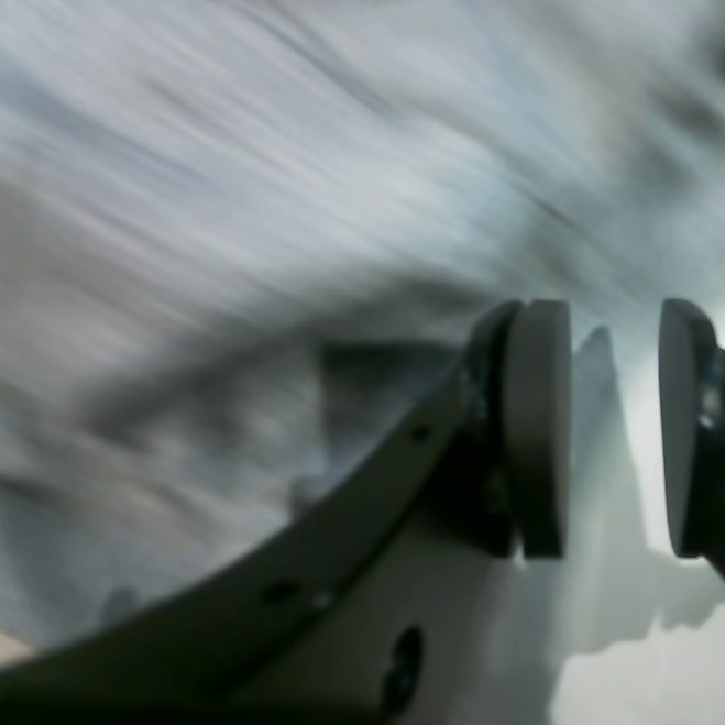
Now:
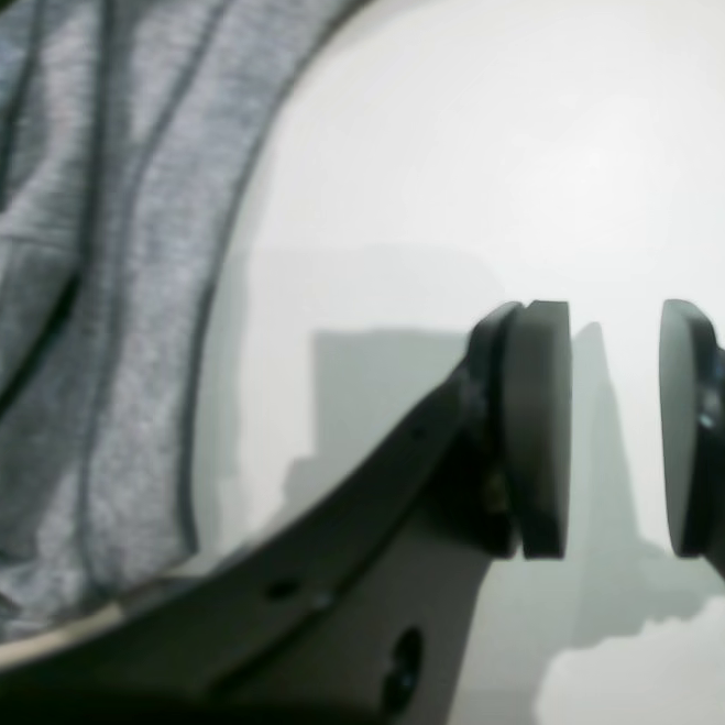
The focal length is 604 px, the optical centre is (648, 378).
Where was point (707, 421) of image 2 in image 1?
on the gripper
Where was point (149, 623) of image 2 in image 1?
on the gripper
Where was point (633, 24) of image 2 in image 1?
out of view
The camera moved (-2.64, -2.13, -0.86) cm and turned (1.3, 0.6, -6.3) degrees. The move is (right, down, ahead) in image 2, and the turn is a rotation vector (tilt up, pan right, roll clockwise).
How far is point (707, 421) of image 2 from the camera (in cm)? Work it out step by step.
Same point in image 1: it moves with the camera, so can't triangulate
Depth: about 8.4 cm
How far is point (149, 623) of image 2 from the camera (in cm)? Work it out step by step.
Same point in image 1: it moves with the camera, so can't triangulate
Depth: about 5.1 cm
